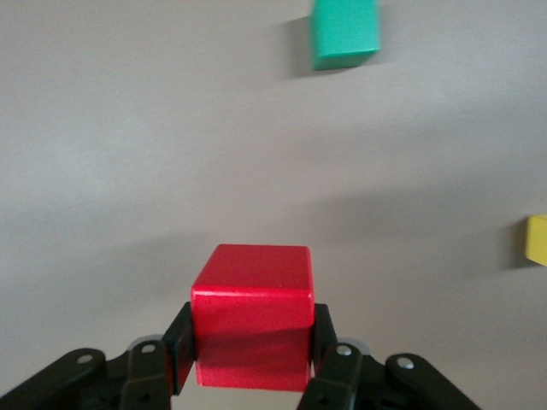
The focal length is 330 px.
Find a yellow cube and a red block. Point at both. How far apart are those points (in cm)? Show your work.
Yellow cube: pixel (534, 249), depth ≈ 35.2 cm
Red block: pixel (253, 312), depth ≈ 13.3 cm
Offset across the image ≈ 28.6 cm
Depth offset = 35.2 - 13.3 = 21.9 cm
Total distance = √(offset across the image² + depth offset²) = √(28.6² + 21.9²) = 36.0 cm
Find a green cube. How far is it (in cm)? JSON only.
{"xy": [344, 26], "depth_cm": 26.8}
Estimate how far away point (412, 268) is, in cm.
36.3
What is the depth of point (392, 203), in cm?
34.8
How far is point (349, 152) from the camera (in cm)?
33.6
